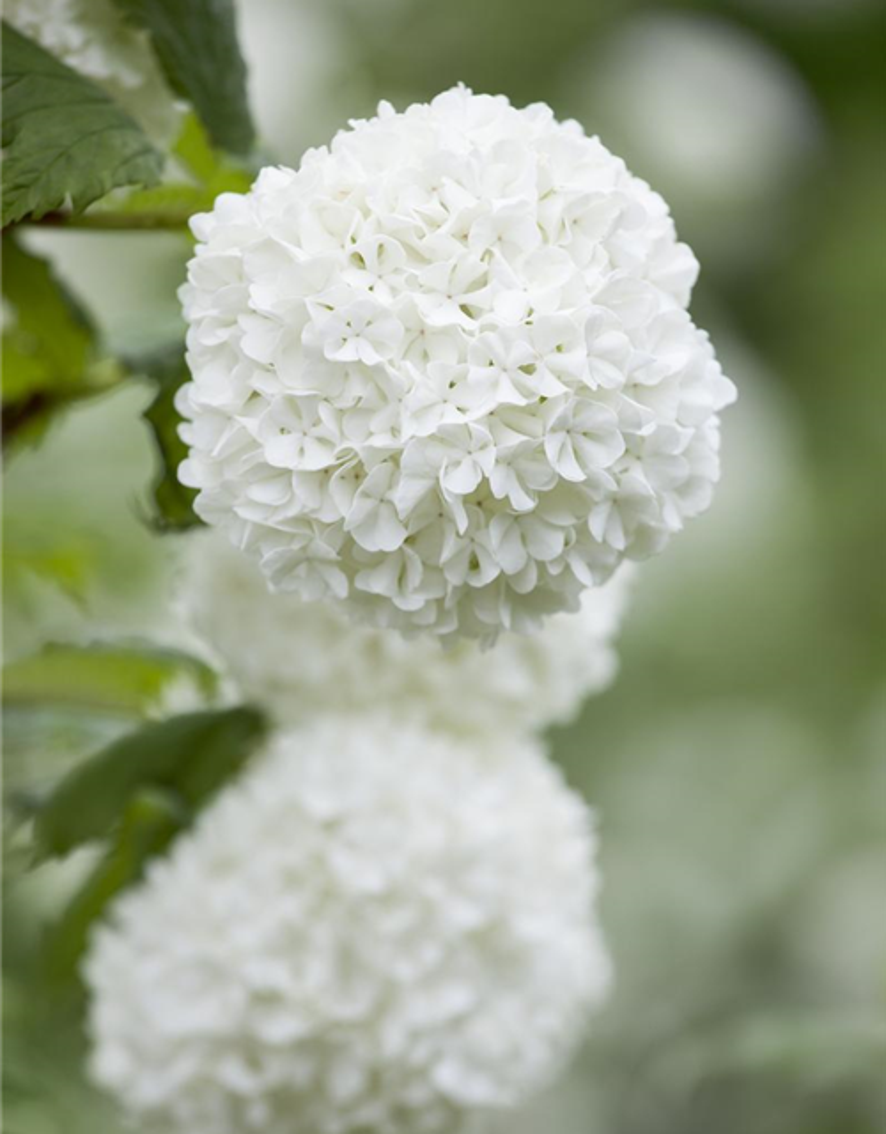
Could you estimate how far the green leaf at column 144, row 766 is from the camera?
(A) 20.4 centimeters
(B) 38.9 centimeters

(B)

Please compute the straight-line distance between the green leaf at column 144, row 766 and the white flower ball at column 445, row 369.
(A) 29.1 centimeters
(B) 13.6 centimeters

(B)

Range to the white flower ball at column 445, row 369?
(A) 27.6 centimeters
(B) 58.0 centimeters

(A)

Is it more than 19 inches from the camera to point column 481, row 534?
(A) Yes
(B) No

(B)

